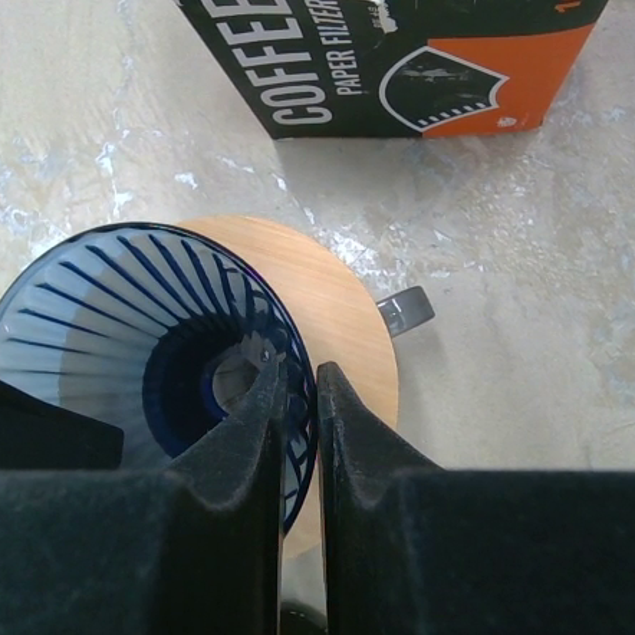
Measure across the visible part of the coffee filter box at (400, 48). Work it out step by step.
Physical span ≈ 13.1 cm
Edge pixels: (210, 48), (581, 48)
Apparent span = 581 − 210 = 371 px
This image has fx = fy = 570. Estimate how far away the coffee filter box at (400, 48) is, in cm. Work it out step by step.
Distance = focal length × physical span ÷ apparent span = 570 × 13.1 ÷ 371 = 20.1 cm
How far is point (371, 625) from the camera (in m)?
0.051
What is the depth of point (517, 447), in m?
0.264
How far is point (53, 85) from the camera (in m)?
0.317
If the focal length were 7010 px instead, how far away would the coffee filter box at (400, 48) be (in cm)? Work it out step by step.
Distance = focal length × physical span ÷ apparent span = 7010 × 13.1 ÷ 371 = 247.5 cm
